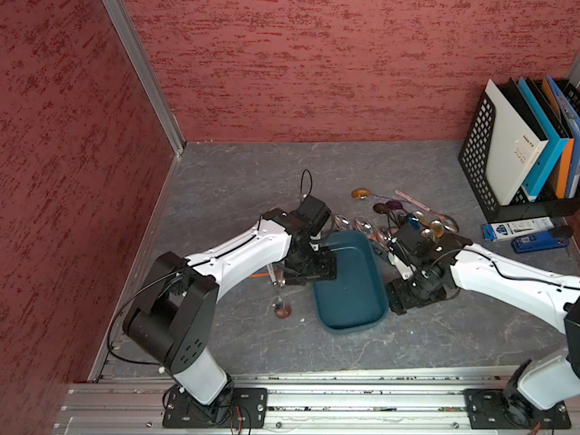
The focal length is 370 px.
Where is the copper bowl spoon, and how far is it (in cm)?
(283, 309), 86.5 cm
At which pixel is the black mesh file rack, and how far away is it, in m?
(478, 157), 1.067 m
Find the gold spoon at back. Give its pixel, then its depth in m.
(363, 193), 1.113 m
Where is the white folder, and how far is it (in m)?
(514, 145), 0.872 m
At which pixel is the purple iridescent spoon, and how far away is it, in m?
(391, 205), 1.077 m
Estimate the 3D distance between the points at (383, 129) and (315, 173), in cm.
27.4
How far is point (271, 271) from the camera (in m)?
0.928
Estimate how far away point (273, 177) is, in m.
1.146
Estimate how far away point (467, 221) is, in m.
1.045
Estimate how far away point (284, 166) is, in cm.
117.9
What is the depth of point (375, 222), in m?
1.047
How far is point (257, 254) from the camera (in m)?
0.563
